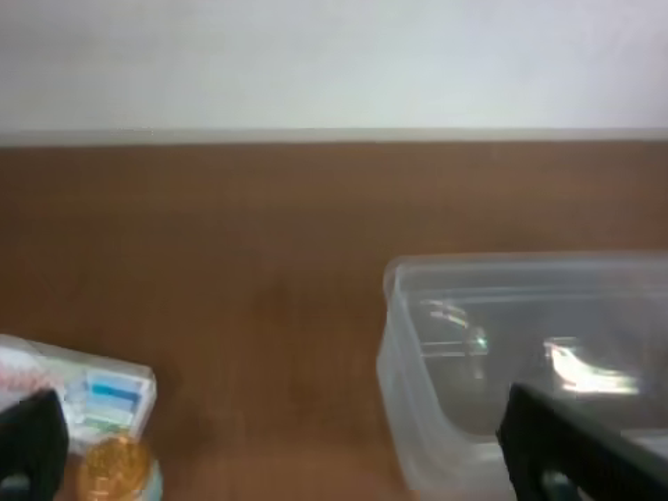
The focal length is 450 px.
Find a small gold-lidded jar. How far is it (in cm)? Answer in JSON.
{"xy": [117, 478], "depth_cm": 24.2}
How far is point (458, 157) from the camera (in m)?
0.621
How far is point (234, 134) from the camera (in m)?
0.617
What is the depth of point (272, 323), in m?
0.394
